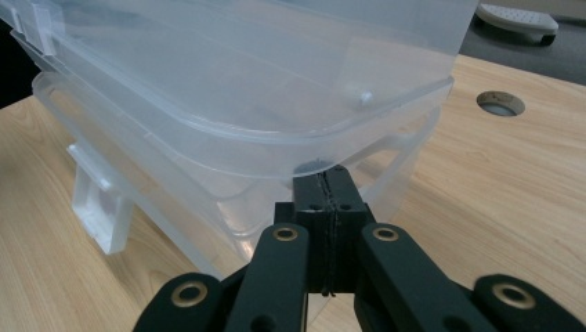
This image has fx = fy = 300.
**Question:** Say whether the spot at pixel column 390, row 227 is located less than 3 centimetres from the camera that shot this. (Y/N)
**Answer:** N

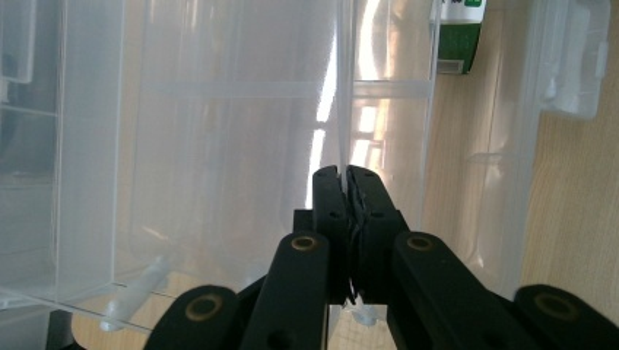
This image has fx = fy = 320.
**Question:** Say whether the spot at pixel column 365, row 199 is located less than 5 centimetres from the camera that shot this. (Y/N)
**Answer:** N

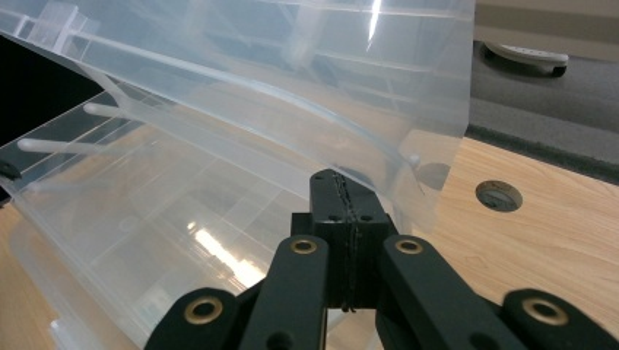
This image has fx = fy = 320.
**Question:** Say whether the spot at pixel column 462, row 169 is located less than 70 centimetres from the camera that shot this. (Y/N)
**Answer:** Y

